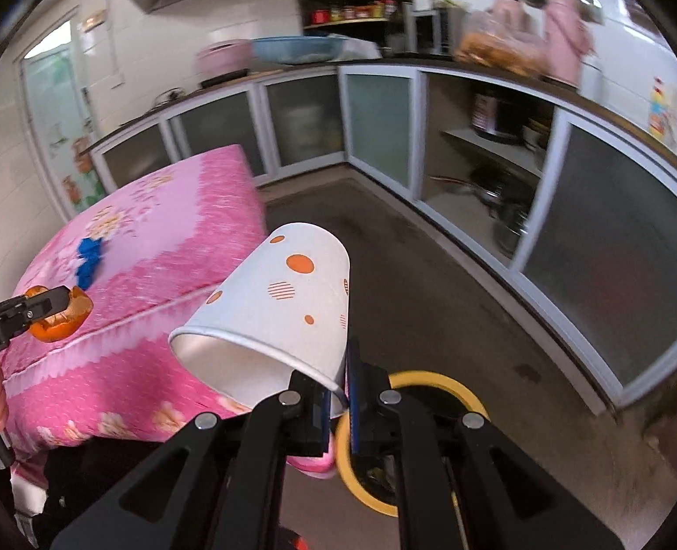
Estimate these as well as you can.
Tell me which of pixel (429,111) and pixel (463,161) is more distant from the lens.
=> pixel (463,161)
Tell me which of pixel (377,503) and pixel (365,129) is more distant from the lens.
=> pixel (365,129)
Tell me which of pixel (400,306) and pixel (470,342) is more distant from the lens.
=> pixel (400,306)
Depth of pixel (258,55) from the viewer?
=> 1.07m
Based on this photo, what's the distance between pixel (429,111) and pixel (377,503)?
=> 1.12m
